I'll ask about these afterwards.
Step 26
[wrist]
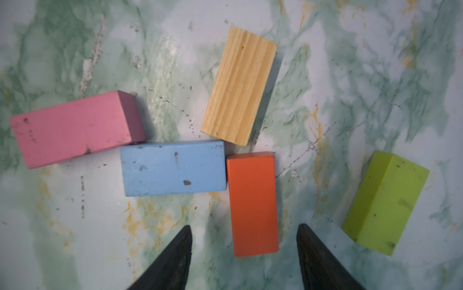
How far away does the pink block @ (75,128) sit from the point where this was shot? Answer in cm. 9.0
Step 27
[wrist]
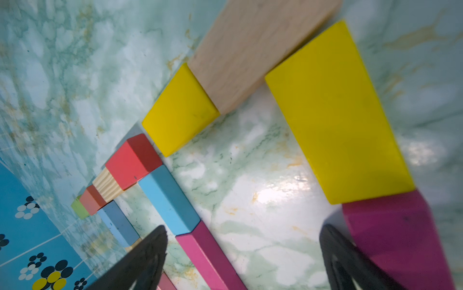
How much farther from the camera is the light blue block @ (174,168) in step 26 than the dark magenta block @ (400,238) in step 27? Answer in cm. 3.5
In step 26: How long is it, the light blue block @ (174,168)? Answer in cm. 6.1
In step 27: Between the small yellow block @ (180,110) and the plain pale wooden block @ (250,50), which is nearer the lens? plain pale wooden block
